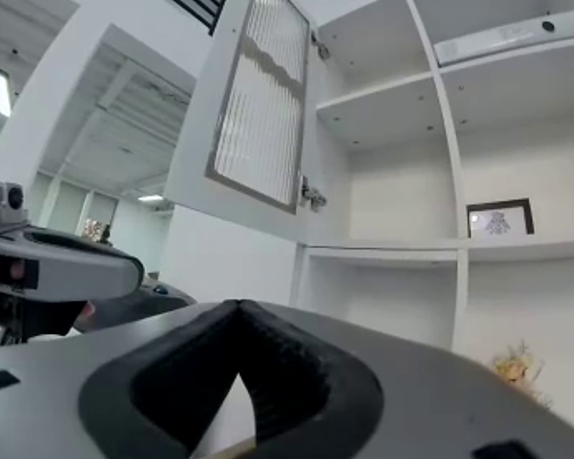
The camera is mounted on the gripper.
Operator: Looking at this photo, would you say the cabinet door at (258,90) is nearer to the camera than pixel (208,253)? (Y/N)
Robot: Y
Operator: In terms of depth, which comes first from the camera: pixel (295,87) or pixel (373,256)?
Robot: Pixel (373,256) is nearer the lens.
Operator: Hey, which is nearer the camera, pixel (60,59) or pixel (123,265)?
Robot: The closer one is pixel (123,265).
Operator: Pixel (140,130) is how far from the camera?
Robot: Around 234.1cm.
